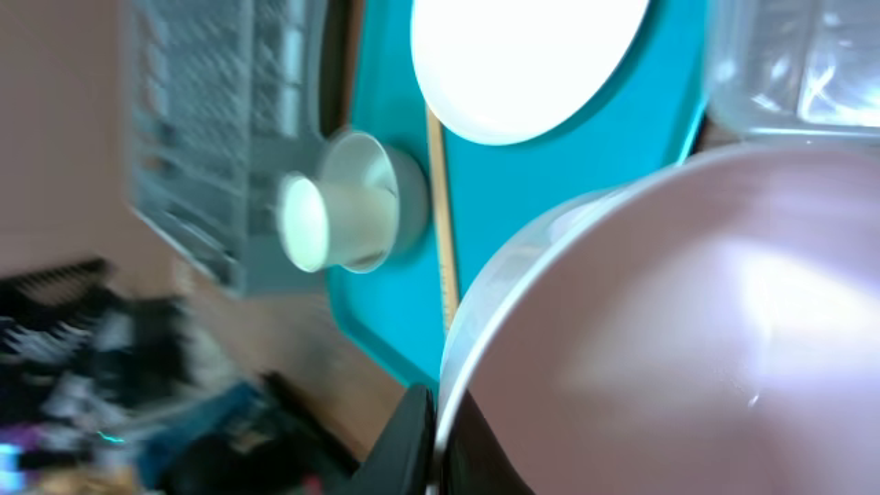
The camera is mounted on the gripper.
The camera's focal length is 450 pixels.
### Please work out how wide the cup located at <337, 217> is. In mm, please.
Around 65 millimeters across.

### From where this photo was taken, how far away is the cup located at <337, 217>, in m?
I'd estimate 0.339 meters.

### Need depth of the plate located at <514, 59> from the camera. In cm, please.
It's about 30.8 centimeters away.

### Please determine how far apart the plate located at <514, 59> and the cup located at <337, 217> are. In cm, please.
I'd say 17.1 centimeters.

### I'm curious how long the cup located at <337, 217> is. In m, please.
It comes to about 0.102 meters.

